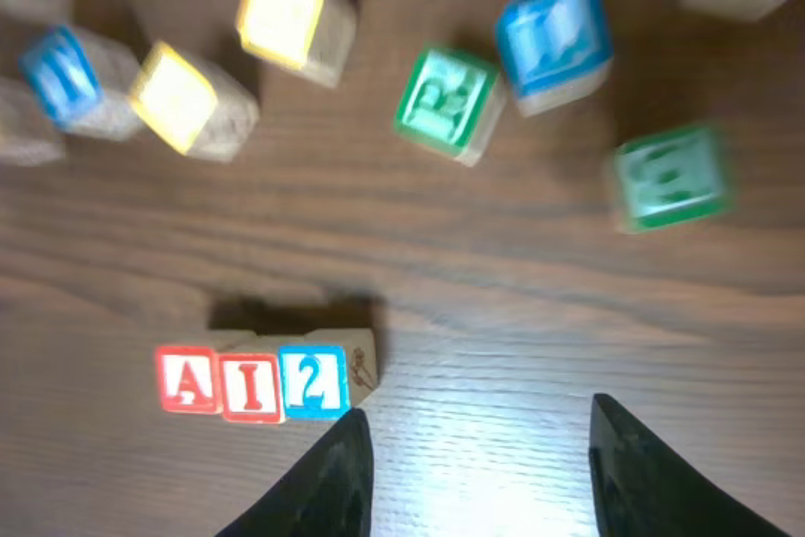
- i need the depth for the cube @ column 194, row 105
In inches, please. Roughly is fine. Digits only.
= 8
- How far is the block @ column 555, row 45 beyond where the jaws currently end, along the gripper axis? In inches, please. Roughly is fine. Digits only.
= 4
- Test item: indicate whether the block @ column 555, row 45 is located left or right of the gripper.
= right
- how far sideways is the cube @ column 194, row 105 from the tool tip
In inches, please. Roughly is fine.
= 4 to the left
- which way in the cam pic up or down so the jaws face the block @ column 555, row 45
= up
